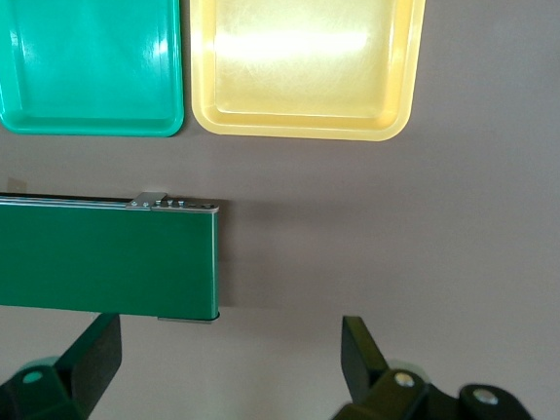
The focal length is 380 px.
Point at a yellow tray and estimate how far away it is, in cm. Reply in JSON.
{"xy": [306, 42], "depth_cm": 46.0}
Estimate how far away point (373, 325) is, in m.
0.556
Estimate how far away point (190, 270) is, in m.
0.480
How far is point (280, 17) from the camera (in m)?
0.454
